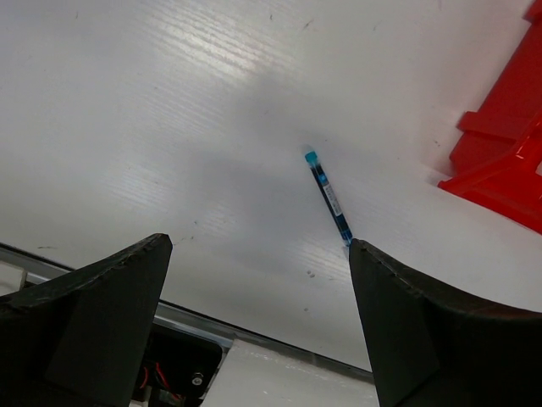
For the fingertips to be even with the teal-capped pen seen at (329, 199), the arm must advance 0.11 m.
With respect to the gripper tips, the lateral displacement of the teal-capped pen seen at (329, 199) is 0.06 m right.
